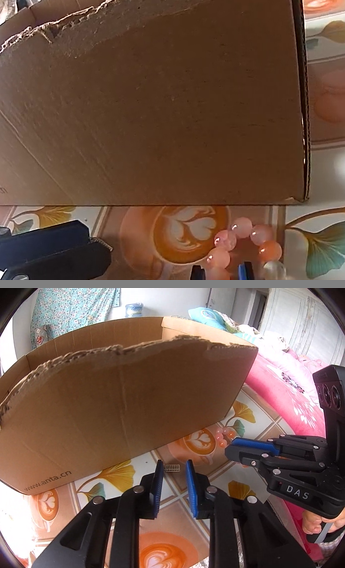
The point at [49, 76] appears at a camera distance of 0.112 m.
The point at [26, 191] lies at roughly 0.191 m from the camera.
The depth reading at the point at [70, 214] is 0.186 m.
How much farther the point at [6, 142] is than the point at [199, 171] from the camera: 0.021 m.
